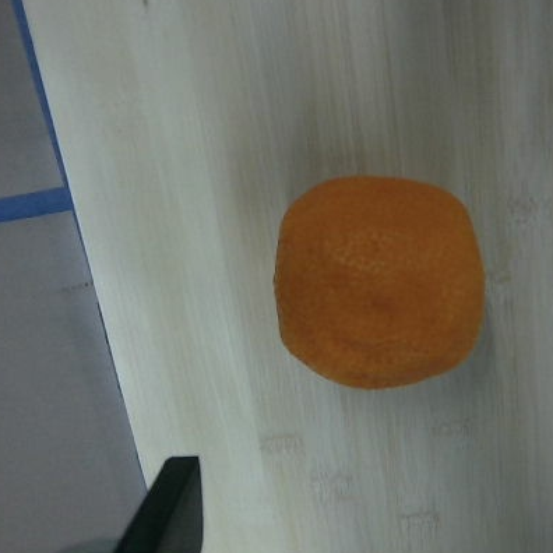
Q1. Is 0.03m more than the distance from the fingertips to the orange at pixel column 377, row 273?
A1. no

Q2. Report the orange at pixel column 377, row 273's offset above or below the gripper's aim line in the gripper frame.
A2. up by 0.044m

